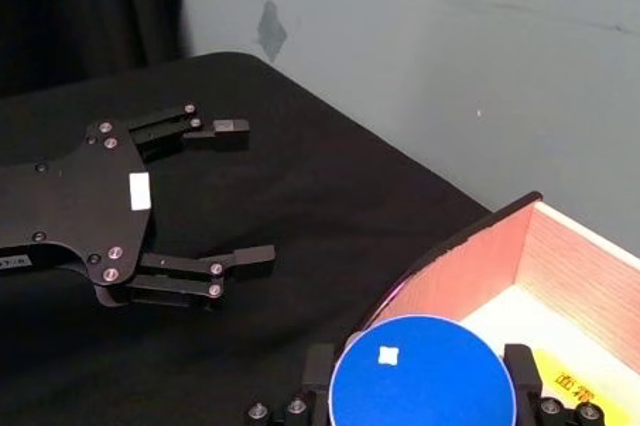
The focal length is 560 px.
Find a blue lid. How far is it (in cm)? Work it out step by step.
Position in the image: (423, 402)
Edge pixels: (330, 398), (513, 396)
Size in pixels = sqrt((513 - 330)**2 + (398 - 396)**2) = 183 px
Actual size ~ 4.7 cm
Depth = focal length * actual size / size in pixels = 560 * 4.7 / 183 = 14.4 cm
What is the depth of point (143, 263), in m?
0.236
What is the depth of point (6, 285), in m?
0.384
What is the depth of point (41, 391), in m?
0.320
